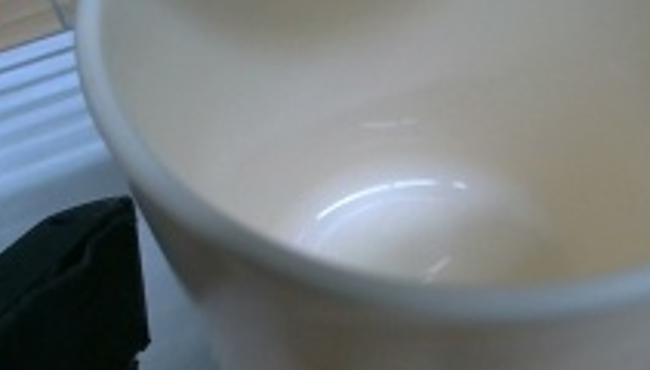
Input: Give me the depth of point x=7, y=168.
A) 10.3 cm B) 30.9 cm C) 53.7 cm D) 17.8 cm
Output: D)
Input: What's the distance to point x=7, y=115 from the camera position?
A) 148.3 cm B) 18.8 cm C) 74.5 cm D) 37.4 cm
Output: B)
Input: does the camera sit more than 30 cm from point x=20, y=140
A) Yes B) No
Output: B)
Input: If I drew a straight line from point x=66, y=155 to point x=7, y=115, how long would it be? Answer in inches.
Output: 1.0 in
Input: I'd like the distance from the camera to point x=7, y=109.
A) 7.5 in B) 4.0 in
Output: A)
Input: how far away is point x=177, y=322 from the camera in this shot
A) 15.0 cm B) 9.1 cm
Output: A)
